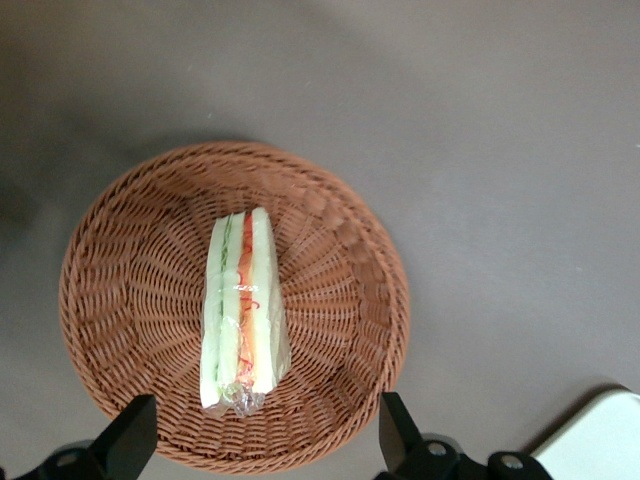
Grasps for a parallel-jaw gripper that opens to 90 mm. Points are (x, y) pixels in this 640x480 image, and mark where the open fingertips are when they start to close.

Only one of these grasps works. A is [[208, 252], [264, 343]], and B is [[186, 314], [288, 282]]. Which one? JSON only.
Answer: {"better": "B", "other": "finger_hits_object"}

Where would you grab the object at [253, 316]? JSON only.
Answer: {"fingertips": [[180, 339], [296, 318]]}

